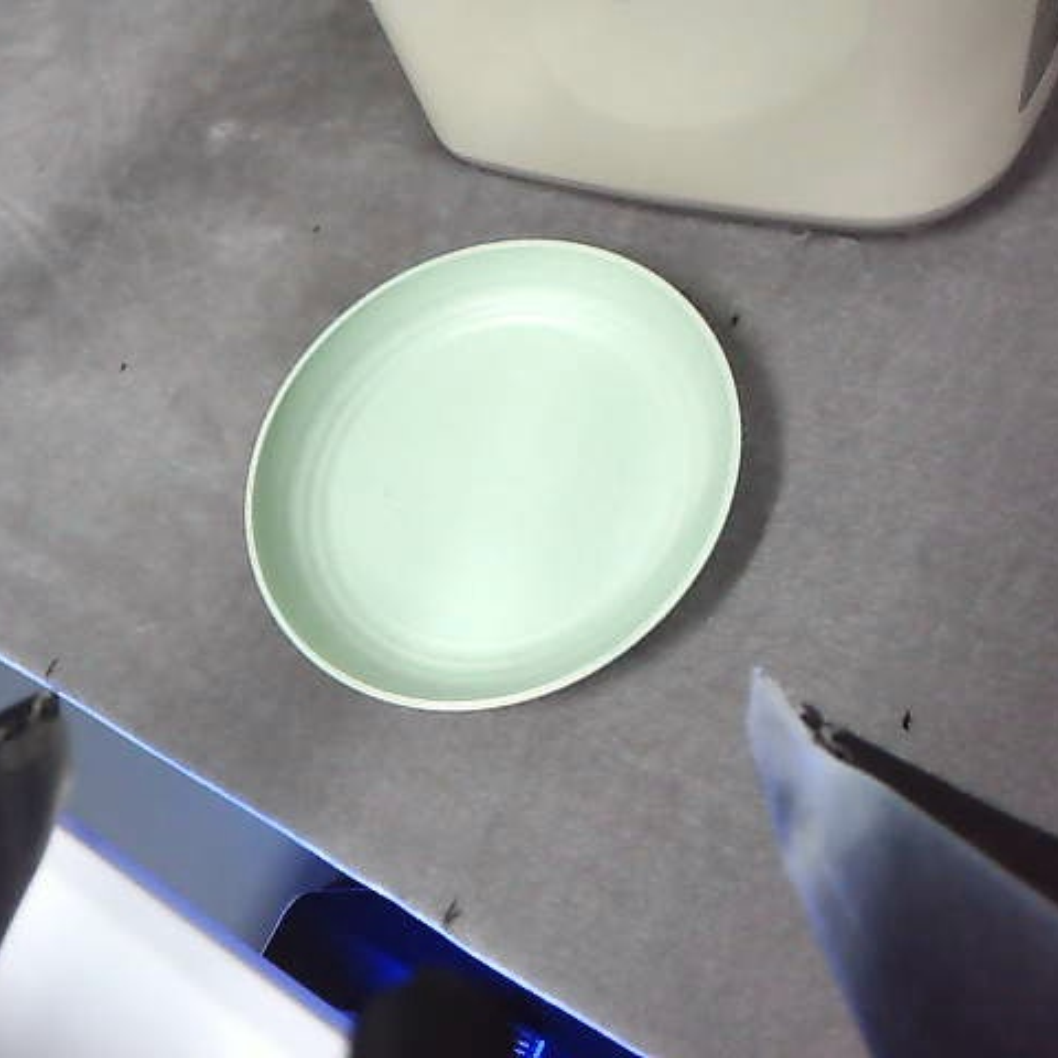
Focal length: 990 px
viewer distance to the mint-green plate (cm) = 39.6
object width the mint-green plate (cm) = 19.4
